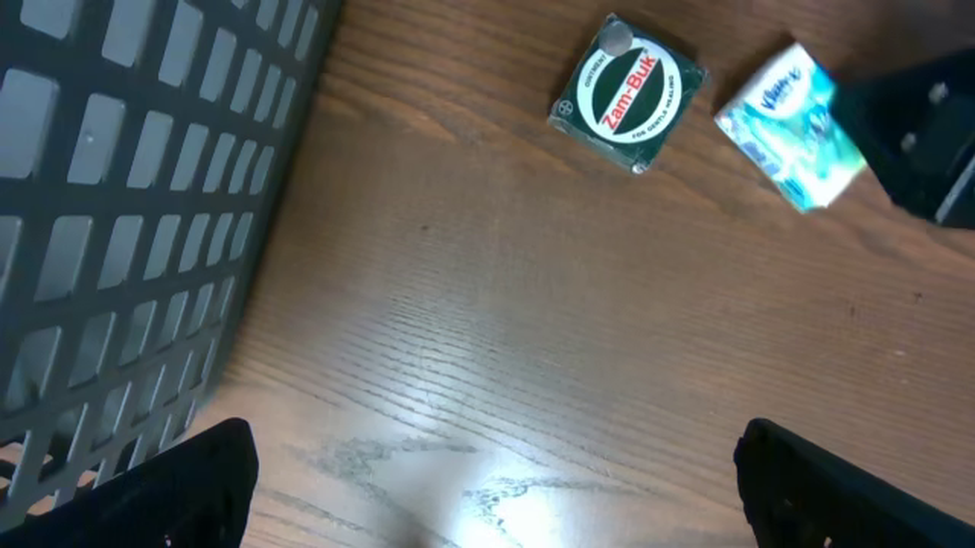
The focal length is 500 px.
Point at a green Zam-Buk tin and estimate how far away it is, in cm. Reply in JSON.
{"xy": [634, 84], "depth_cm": 26.3}
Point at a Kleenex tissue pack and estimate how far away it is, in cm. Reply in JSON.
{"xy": [777, 122], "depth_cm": 26.1}
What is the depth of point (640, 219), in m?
0.30
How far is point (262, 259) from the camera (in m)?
0.31
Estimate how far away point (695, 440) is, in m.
0.31
